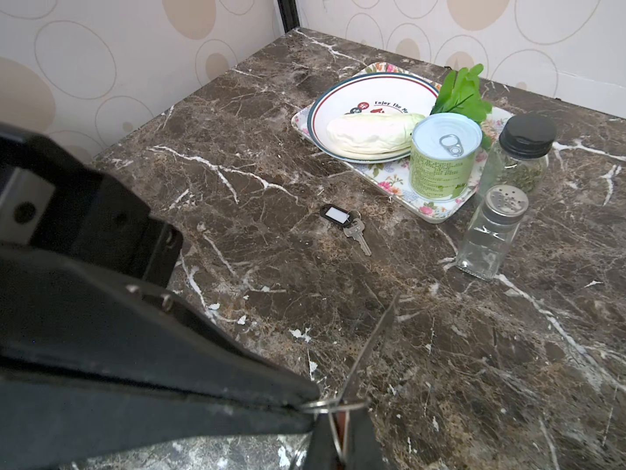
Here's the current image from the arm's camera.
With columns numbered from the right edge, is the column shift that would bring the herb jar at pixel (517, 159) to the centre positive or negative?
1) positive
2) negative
1) positive

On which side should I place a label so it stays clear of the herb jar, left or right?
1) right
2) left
2) left

